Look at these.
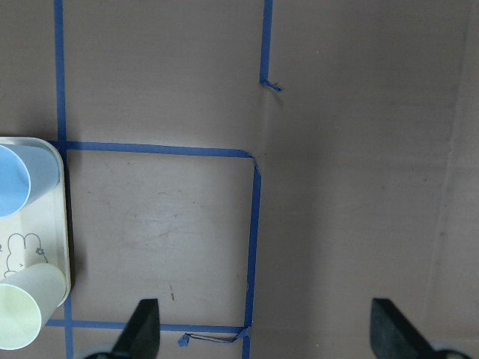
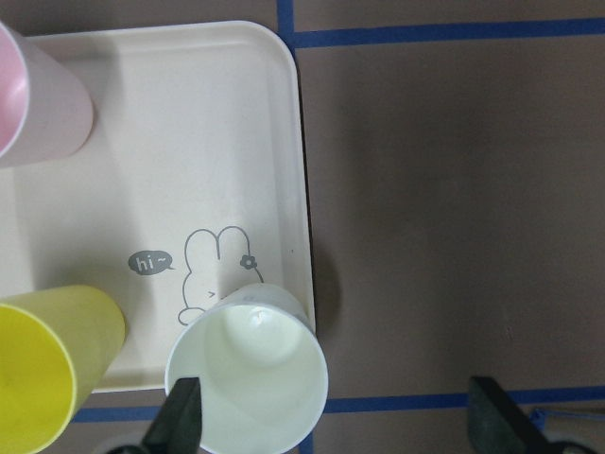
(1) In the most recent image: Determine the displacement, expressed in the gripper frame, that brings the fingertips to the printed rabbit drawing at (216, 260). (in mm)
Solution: 71 millimeters left, 22 millimeters up and 128 millimeters forward to get there.
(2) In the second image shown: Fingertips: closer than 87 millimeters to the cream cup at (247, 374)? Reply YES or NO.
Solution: NO.
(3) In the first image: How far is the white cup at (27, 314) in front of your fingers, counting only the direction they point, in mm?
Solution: 256 millimeters.
